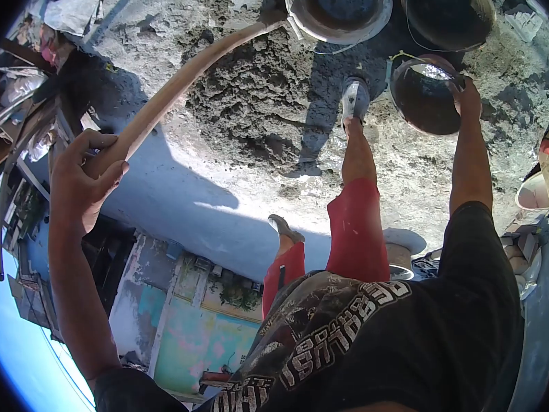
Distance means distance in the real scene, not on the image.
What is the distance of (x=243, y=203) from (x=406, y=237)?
143.9cm

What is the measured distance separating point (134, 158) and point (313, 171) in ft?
5.235

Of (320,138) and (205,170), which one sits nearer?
(320,138)

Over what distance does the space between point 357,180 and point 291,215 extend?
116.2 cm

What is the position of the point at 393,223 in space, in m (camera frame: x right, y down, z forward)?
(0.935, 0.140, 1.473)

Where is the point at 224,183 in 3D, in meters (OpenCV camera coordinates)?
(-0.381, -0.174, 1.590)

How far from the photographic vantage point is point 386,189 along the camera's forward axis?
1.178 meters

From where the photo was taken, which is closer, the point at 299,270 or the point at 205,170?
the point at 299,270

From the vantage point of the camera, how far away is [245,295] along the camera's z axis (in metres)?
4.389

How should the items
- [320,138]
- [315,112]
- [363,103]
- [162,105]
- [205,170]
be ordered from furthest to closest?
[205,170] > [320,138] > [315,112] > [363,103] > [162,105]

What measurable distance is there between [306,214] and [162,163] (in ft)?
4.249

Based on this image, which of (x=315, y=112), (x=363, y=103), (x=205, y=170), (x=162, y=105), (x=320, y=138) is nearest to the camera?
(x=162, y=105)

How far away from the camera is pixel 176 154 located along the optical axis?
4.729 feet

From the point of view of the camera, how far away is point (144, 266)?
4.331 metres

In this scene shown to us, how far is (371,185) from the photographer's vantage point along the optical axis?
23.54 inches

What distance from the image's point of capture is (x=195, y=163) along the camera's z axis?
1480 mm

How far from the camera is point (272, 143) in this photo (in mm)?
1083

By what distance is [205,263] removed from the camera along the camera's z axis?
4343 millimetres

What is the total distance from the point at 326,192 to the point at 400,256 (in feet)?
2.990

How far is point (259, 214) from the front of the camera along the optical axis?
1889 millimetres

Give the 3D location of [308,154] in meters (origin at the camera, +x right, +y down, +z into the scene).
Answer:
(0.182, -0.277, 1.105)

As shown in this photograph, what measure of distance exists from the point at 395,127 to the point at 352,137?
275mm
